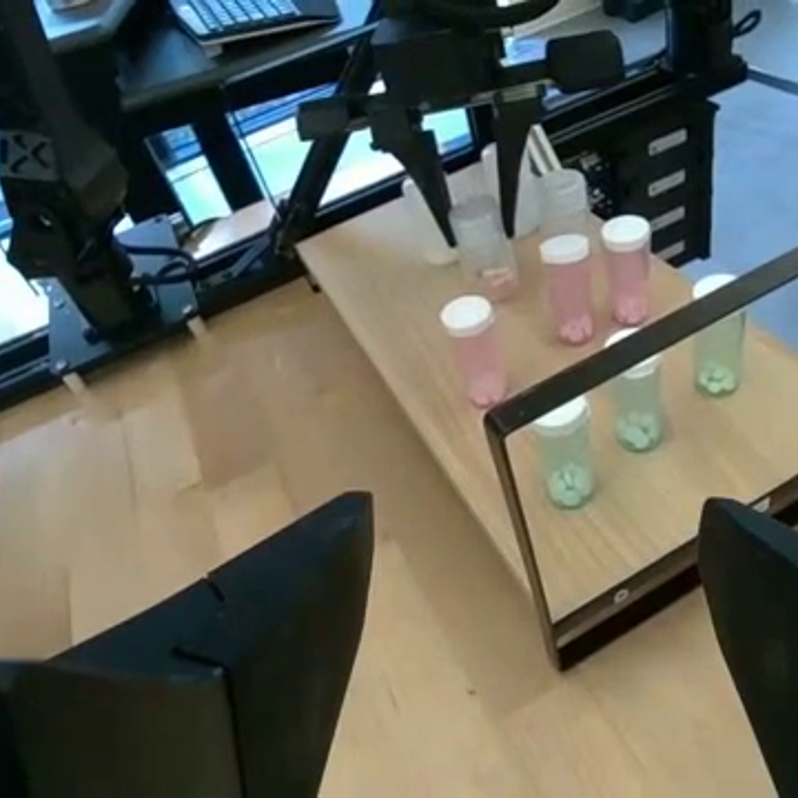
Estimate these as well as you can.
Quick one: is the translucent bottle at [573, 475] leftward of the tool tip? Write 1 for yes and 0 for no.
0
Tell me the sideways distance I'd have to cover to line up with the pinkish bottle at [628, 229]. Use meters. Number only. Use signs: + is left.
-0.075
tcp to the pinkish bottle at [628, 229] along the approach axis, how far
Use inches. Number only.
12.3
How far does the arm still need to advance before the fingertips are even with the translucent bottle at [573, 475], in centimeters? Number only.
21.6
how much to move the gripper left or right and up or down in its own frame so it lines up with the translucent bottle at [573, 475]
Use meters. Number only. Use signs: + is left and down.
(-0.036, 0.094)
